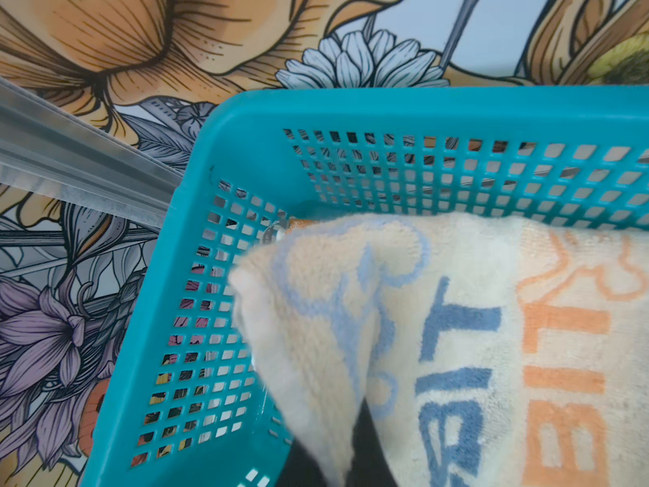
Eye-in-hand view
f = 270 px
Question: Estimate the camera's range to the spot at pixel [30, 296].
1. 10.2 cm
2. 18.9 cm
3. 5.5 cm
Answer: 2

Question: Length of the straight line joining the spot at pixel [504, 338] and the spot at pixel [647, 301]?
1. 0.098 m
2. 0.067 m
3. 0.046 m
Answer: 2

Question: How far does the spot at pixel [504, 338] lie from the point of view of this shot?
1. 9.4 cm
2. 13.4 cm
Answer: 2

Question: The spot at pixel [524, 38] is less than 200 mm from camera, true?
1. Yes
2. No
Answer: 1

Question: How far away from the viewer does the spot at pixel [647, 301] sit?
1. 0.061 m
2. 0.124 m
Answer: 2

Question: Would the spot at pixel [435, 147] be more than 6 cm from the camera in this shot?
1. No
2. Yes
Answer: 2

